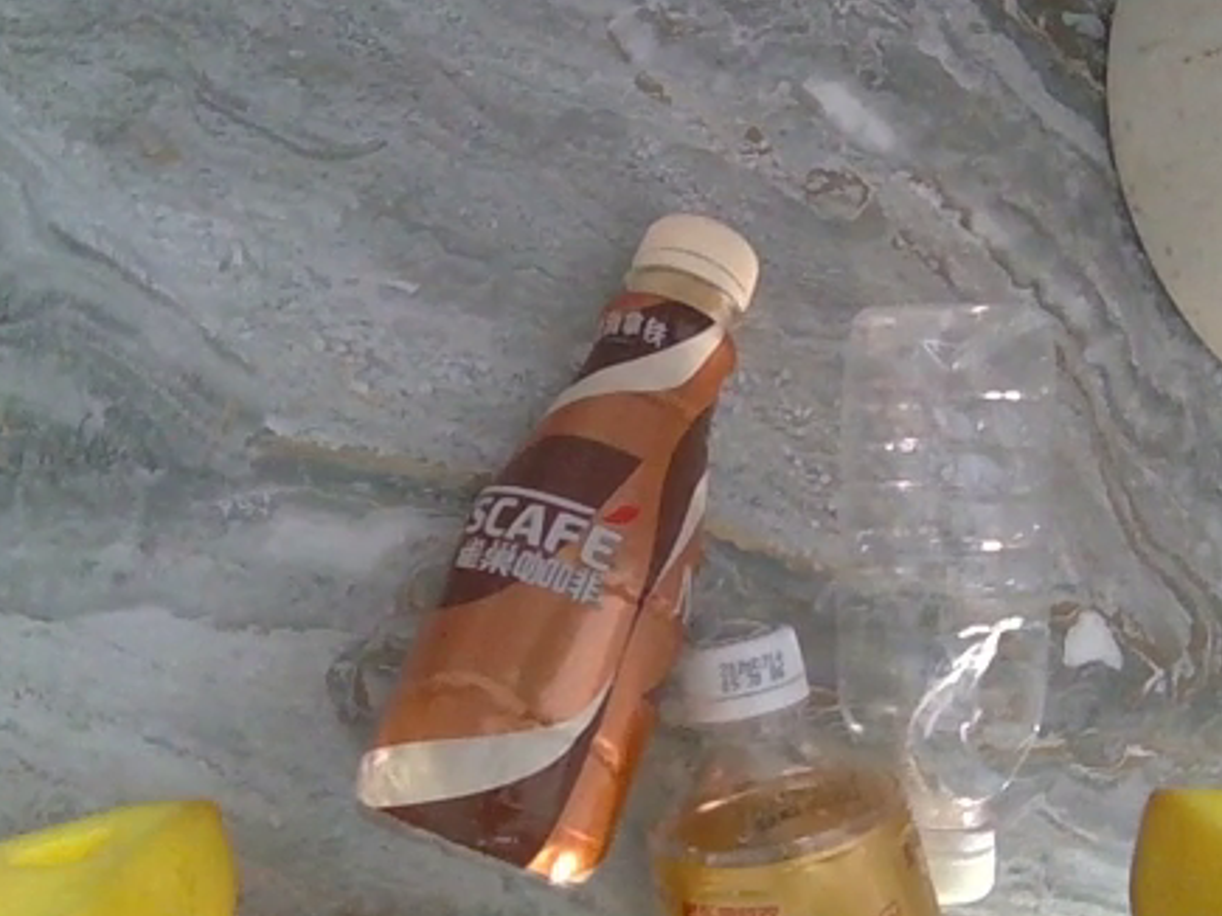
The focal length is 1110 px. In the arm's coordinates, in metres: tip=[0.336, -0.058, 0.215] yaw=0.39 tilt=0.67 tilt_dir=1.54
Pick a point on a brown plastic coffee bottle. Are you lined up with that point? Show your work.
Brown plastic coffee bottle: at (521, 715)
Where the gripper would land if lowered straight down: (470, 714)
Offset right in the image ≈ 0.009 m
Offset up in the image ≈ -0.001 m
Image right, in the arm's axes = (cos(yaw), sin(yaw)) = (cos(0.39), sin(0.39)) = (0.925, 0.380)
Image up, in the arm's axes = (-sin(yaw), cos(yaw)) = (-0.380, 0.925)
Move = offset right · image right + offset up · image up = 0.009 · (0.925, 0.380) + (-0.001) · (-0.380, 0.925) = (0.009, 0.002) m
Target = tip + move = (0.336, -0.058) + (0.009, 0.002) = (0.345, -0.056) m
Distance to move = √(0.009² + 0.002²) = 0.009 m
Lined up (within 0.02 m)? 0.009 < 0.02, so yes
